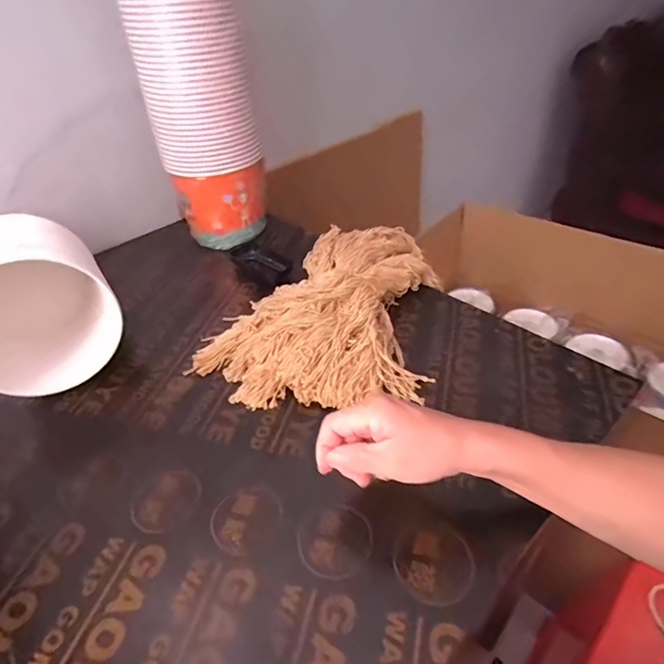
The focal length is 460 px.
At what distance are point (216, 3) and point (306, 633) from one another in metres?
0.70

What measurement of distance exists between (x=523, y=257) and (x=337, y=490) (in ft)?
3.17

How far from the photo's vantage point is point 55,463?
0.47 m

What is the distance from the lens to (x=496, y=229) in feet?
3.75

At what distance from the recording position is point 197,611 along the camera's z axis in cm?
35.0

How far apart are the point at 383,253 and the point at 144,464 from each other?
0.40m

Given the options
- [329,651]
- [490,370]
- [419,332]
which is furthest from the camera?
[419,332]

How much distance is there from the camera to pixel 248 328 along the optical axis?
0.58 metres

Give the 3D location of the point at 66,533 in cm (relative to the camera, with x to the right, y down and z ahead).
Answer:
(-23.7, 18.0, 40.9)

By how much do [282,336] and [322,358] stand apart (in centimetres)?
5.5

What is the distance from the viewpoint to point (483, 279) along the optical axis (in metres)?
1.33

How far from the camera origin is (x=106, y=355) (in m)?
0.54

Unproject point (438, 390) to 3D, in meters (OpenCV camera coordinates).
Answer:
(0.119, 0.065, 0.512)

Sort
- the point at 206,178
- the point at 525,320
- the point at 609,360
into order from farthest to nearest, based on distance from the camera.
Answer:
the point at 525,320 > the point at 609,360 > the point at 206,178

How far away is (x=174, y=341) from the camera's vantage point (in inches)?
24.45

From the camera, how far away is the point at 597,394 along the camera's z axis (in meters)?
0.49

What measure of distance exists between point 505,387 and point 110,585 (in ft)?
1.38

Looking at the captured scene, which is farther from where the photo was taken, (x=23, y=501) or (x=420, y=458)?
(x=23, y=501)

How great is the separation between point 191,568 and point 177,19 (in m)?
0.65

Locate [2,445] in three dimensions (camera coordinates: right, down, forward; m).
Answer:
(-0.350, 0.121, 0.486)

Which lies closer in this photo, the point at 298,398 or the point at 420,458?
the point at 420,458

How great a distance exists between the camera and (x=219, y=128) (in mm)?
676

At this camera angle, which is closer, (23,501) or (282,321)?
(23,501)
